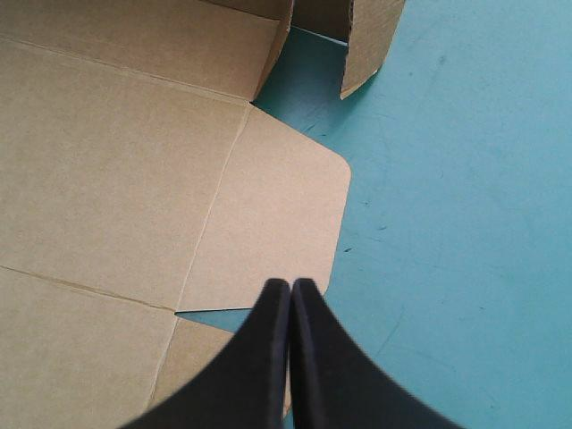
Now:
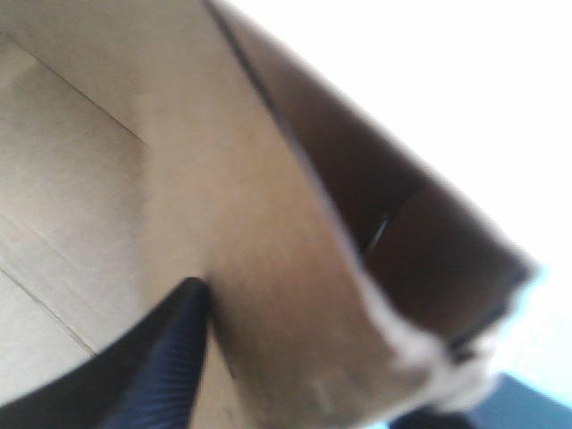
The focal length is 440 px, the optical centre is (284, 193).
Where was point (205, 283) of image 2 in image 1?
on the gripper
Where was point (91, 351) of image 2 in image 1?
[140, 62]
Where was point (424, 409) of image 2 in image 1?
on the gripper
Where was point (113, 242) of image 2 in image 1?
[124, 15]
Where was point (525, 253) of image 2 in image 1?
out of view
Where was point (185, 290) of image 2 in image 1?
on the gripper
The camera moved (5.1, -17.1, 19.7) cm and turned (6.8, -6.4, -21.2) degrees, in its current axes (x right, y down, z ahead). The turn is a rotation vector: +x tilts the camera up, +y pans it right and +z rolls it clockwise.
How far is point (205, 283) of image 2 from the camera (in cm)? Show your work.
Match in image 1: it moves with the camera, so can't triangulate
Estimated depth ≈ 11.5 cm
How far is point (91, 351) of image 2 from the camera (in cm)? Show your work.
Match in image 1: (140, 62)
Lens distortion: small
With the camera's turn undone = (140, 62) rotated by (-6.8, 6.4, 21.2) degrees = (239, 87)
Disparity in y = 87 − 351 = -264 px
Pixels from centre = 87 − 193 = -106 px
Depth = (focal length × move down − pixels from centre × move ahead) ÷ disparity = (440 × (-17.1) − (-106) × 19.7) ÷ (-264) = (-7524 − (-2088.2)) ÷ (-264) = -5435.8 ÷ (-264) = 20.6 cm
